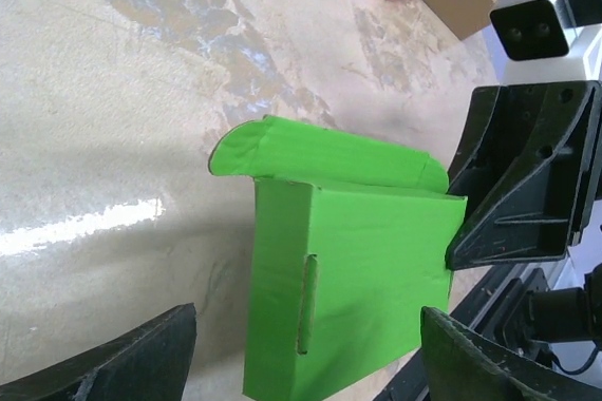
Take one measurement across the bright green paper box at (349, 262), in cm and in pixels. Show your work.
Actual size ≈ 10.2 cm
Opposite edges: (329, 130), (366, 374)
Size in pixels = √((366 − 329)² + (374 − 130)²) = 247 px
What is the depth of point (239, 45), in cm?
25.8
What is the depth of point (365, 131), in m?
0.34
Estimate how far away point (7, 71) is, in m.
0.16
